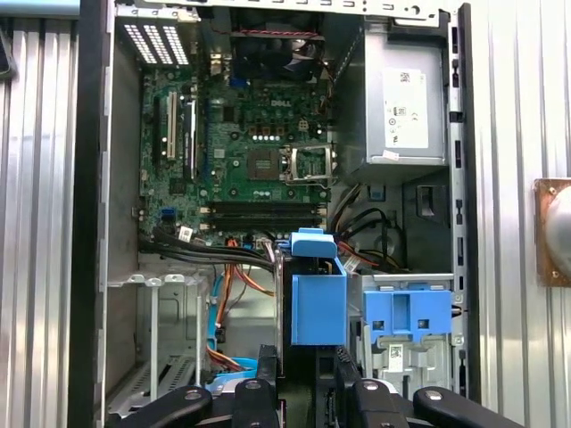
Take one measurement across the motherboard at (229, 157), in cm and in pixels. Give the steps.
Physical span ≈ 24.9 cm
Endpoints: (141, 153), (334, 163)
Span in pixels = √((334 - 141)² + (163 - 153)²) = 193 px
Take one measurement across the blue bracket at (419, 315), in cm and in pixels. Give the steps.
Physical span ≈ 8.1 cm
Endpoints: (365, 316), (451, 315)
Span in pixels = √((451 - 365)² + (316 - 315)²) = 86 px
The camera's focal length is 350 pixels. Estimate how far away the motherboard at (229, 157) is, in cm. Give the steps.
Depth = focal length · physical span / span in pixels = 350 · 24.9 / 193 = 45.2 cm
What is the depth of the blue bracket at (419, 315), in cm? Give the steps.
Depth = focal length · physical span / span in pixels = 350 · 8.1 / 86 = 33.0 cm
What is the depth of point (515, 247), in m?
0.51
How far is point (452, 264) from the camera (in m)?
0.33
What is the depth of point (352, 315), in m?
0.35
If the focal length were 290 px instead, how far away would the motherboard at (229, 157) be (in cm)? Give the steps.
Depth = focal length · physical span / span in pixels = 290 · 24.9 / 193 = 37.4 cm
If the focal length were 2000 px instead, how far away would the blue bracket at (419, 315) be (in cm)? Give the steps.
Depth = focal length · physical span / span in pixels = 2000 · 8.1 / 86 = 188.4 cm
